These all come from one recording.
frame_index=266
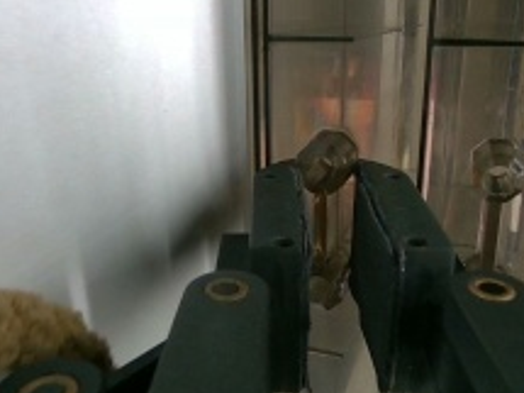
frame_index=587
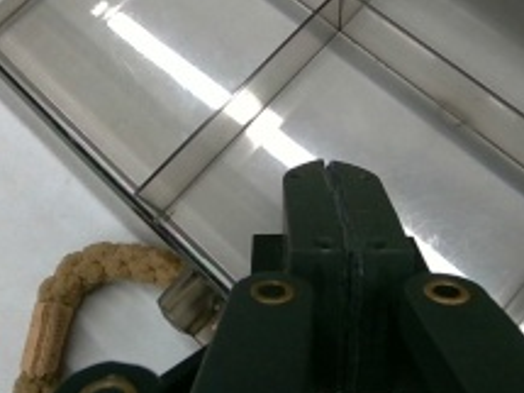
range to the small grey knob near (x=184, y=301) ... 10.3 cm.
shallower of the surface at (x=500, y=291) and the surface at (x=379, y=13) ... The surface at (x=500, y=291).
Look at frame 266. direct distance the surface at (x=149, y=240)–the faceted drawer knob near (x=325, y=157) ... 3.3 cm.
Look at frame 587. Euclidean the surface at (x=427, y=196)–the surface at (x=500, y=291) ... 2.6 cm.
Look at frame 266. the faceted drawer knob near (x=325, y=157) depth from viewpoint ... 9.4 cm.
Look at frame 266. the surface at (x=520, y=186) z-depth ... 8.6 cm.
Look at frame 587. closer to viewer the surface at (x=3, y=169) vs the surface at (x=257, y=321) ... The surface at (x=257, y=321).
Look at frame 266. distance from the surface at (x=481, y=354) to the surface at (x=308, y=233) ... 3.6 cm.
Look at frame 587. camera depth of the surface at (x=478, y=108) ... 12.6 cm.
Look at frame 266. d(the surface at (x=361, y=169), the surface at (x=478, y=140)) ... 2.1 cm.
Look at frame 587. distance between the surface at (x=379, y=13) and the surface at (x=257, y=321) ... 10.1 cm.
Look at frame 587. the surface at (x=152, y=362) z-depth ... 11.8 cm.
